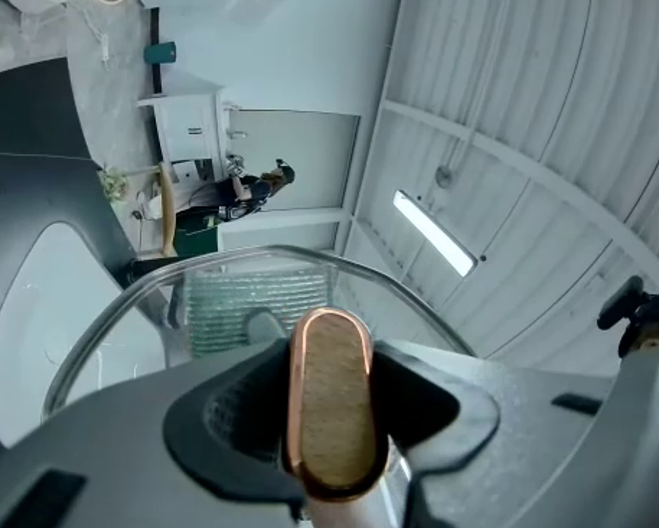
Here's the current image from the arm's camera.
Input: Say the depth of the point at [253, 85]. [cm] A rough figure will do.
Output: 188 centimetres
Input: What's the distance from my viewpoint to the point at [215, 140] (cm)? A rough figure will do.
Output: 181 centimetres
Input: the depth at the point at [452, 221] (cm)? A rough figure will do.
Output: 201 centimetres
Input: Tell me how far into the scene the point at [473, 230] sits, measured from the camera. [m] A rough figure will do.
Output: 1.79 metres
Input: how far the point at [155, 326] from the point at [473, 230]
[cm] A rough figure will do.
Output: 227 centimetres
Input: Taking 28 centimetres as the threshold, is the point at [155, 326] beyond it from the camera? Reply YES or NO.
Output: YES
